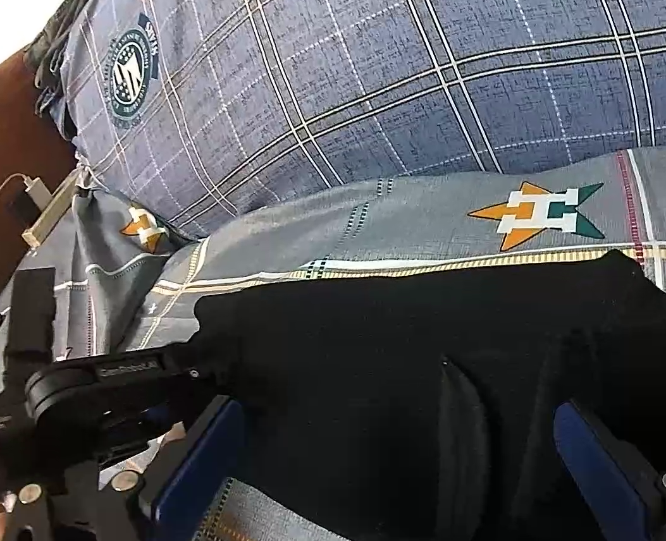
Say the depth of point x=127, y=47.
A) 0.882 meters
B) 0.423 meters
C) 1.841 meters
B

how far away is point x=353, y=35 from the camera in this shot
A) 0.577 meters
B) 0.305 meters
B

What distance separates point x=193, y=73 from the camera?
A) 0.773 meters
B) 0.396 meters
B

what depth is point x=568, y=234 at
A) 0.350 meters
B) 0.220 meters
B

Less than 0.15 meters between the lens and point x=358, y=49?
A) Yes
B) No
B

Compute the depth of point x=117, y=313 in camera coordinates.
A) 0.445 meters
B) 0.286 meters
A

